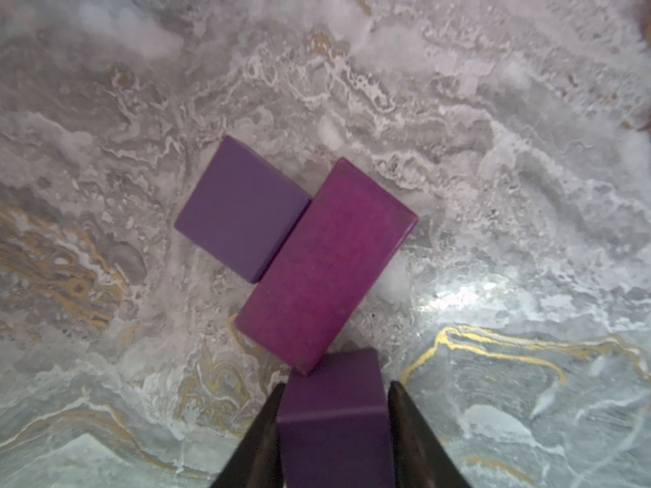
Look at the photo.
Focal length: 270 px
<question>What's the distance to the surface at x=31, y=122 from the camera position? Answer in a sentence.</question>
<answer>It's 96 millimeters away.</answer>
<question>What distance is there between the surface at x=426, y=395 and the purple brick at pixel x=331, y=430? Tell me briefly.</question>
<answer>Best guess: 48 millimeters.</answer>
<question>Is the surface at x=426, y=395 less than 55 millimeters out from the lens?</question>
<answer>no</answer>
<question>Is the purple brick at pixel x=331, y=430 set back farther from the camera than the surface at x=153, y=434?</question>
<answer>no</answer>
